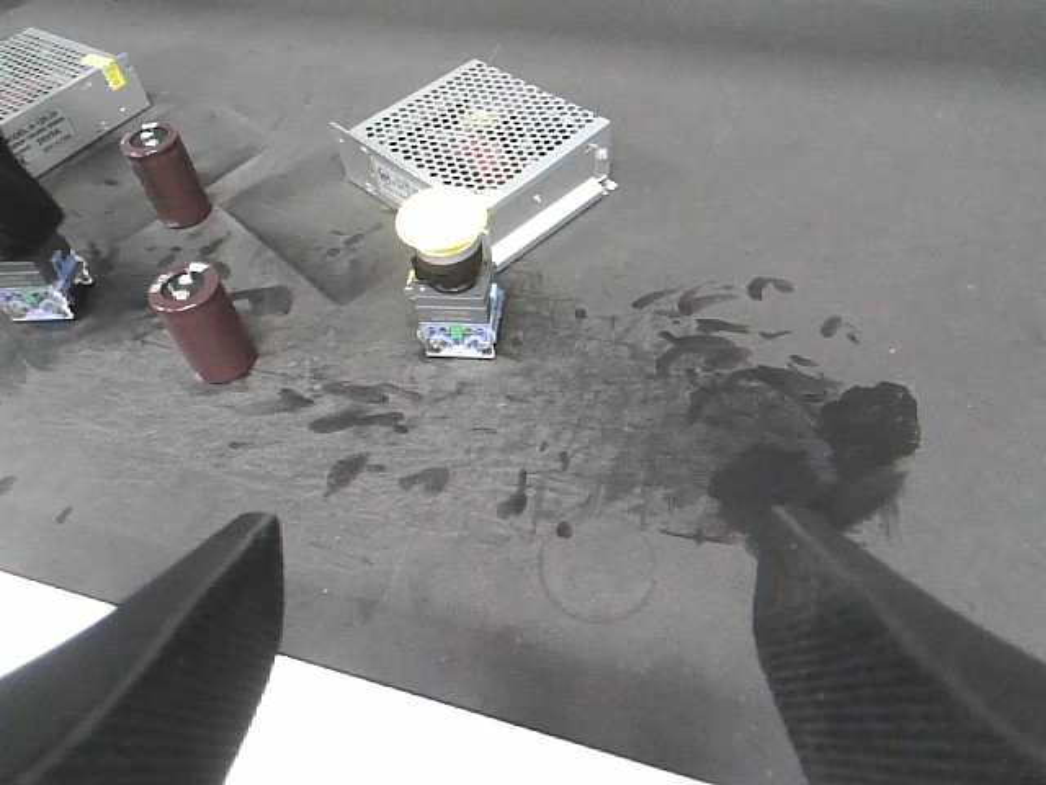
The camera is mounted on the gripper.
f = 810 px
To grasp the yellow cap located at (442, 219), the gripper must open about 1.5 inches.
By my estimate, the yellow cap located at (442, 219) is 13.1 inches from the camera.
